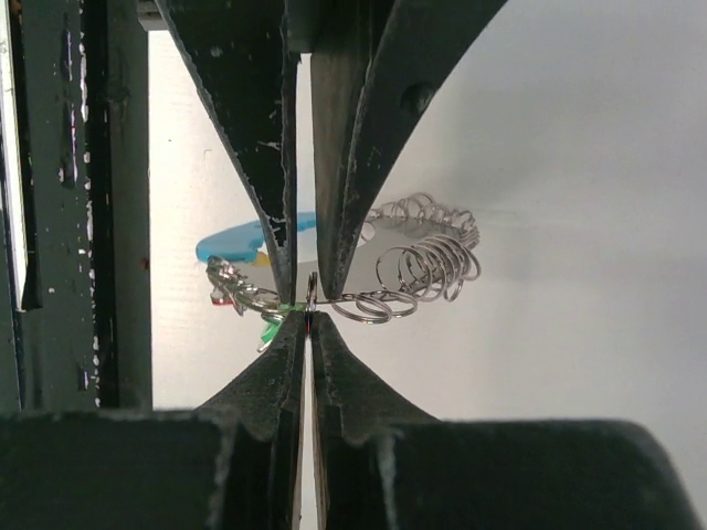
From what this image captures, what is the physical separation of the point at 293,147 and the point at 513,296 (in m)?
0.26

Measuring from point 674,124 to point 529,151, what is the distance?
0.09 meters

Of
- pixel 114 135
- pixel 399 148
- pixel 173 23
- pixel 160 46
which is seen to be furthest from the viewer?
pixel 114 135

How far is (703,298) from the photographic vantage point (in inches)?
13.34

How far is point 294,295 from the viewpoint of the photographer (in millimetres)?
151

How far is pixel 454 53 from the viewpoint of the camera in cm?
9.4

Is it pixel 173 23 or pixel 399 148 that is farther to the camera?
pixel 399 148

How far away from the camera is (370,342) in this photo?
1.117 feet

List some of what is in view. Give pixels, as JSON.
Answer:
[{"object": "keyring", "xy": [228, 241]}]

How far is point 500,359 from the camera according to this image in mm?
346

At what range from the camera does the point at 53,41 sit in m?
0.29

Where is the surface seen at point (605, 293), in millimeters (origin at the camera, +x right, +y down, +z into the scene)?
(171, 19, 336)

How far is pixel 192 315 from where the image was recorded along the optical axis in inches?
13.12

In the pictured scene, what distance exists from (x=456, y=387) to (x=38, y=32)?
369 mm

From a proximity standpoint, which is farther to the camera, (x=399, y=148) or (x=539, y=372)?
(x=539, y=372)

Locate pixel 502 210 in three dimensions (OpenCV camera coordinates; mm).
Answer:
(97, -36, 322)

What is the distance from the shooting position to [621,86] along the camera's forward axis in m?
0.31

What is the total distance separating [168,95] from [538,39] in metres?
0.23
